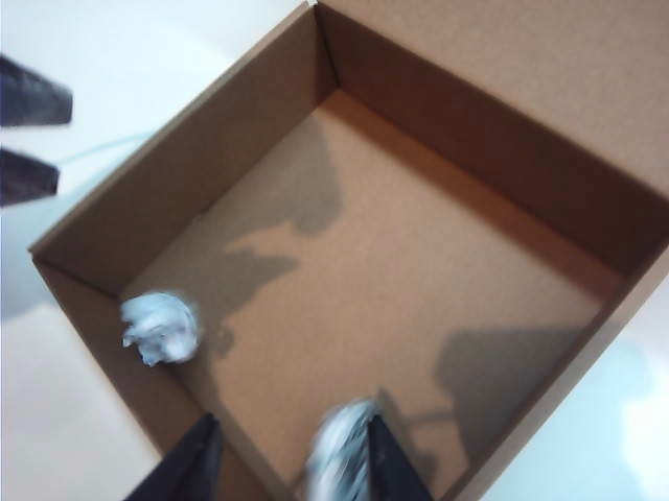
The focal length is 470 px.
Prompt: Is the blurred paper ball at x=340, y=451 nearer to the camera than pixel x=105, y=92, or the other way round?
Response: The blurred paper ball at x=340, y=451, I think.

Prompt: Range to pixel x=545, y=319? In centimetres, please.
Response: It's roughly 21.7 cm from the lens.

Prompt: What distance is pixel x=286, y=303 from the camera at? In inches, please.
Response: Looks like 9.9 in.

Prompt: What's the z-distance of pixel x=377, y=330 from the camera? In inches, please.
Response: Roughly 9.2 in from the viewpoint.

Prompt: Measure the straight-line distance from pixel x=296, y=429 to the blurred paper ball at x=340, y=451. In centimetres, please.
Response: It comes to 4.2 cm.

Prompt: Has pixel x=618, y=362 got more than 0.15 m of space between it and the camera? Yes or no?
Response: Yes.

